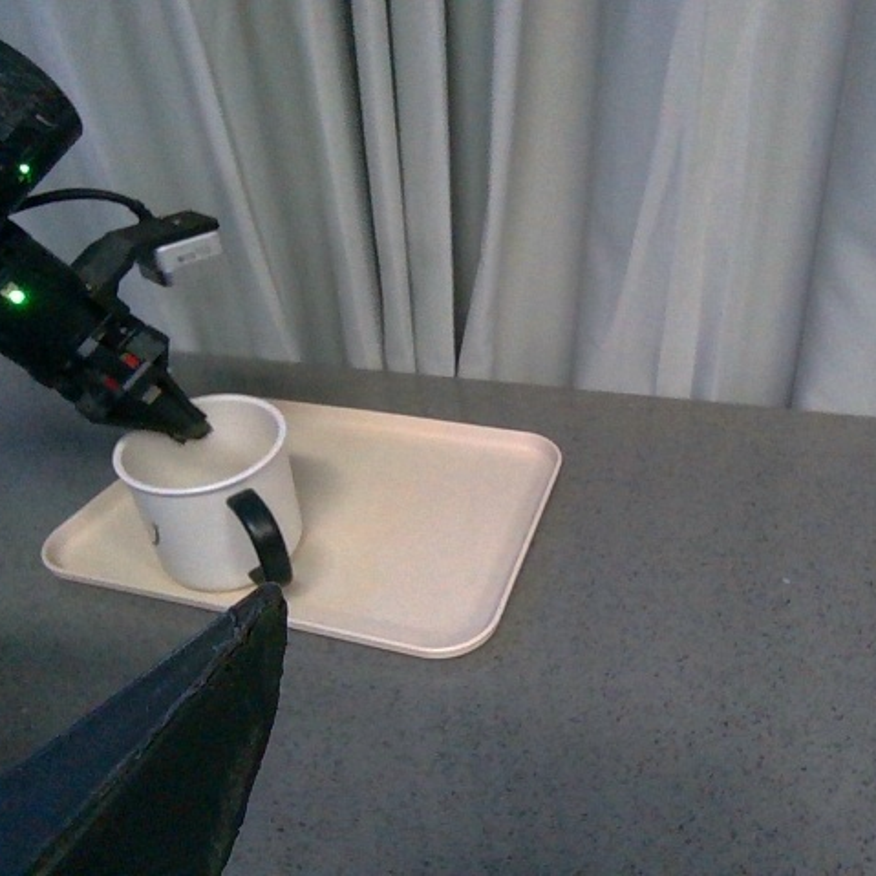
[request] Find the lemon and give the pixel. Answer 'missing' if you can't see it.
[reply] missing
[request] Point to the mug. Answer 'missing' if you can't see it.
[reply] (200, 492)
